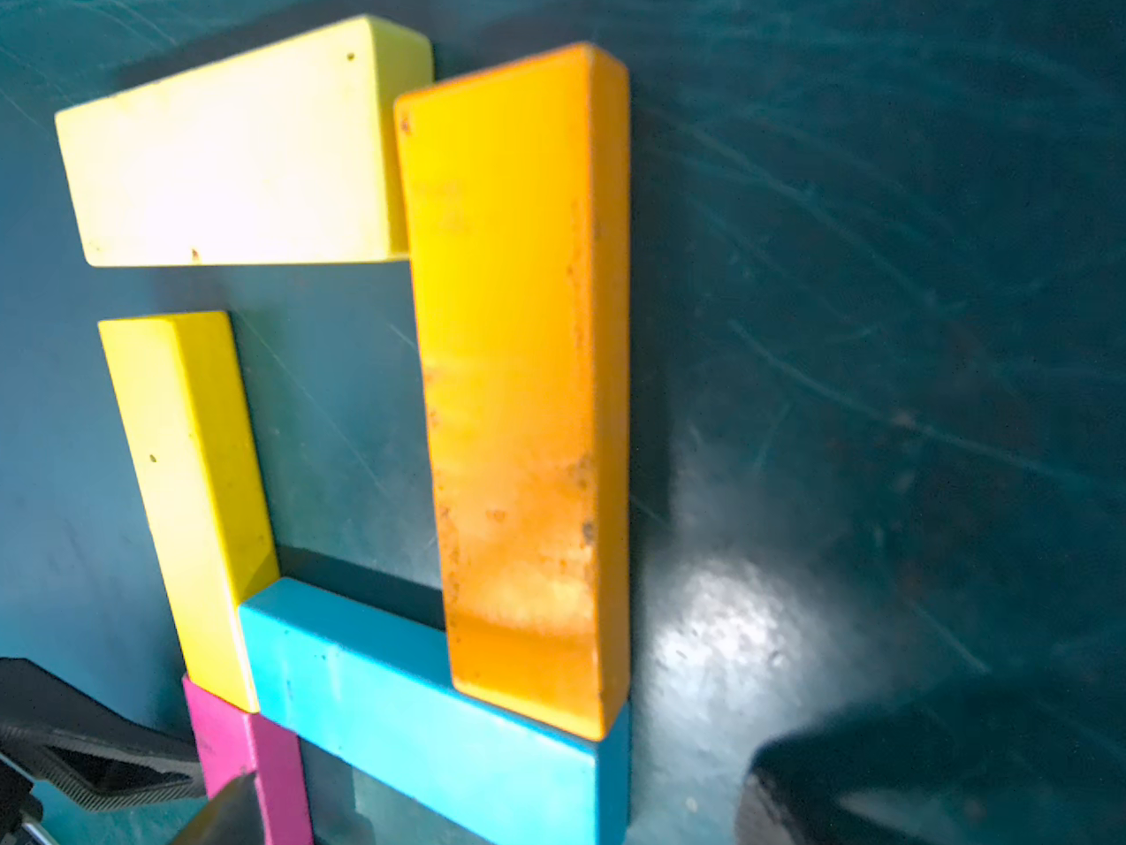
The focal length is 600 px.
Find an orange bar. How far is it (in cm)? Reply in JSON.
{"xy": [512, 138], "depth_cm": 7.3}
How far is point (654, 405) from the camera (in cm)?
8.6
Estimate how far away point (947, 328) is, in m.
0.066
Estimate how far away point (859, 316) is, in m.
0.070
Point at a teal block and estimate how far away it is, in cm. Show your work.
Position in the image: (346, 668)
Edge pixels: (239, 610), (627, 812)
Size in the image = √((627 - 239)² + (812 - 610)²) = 437 px
Physical size ≈ 9.2 cm
Distance = focal length · physical size / size in the image = 600 · 9.2 / 437 = 12.6 cm
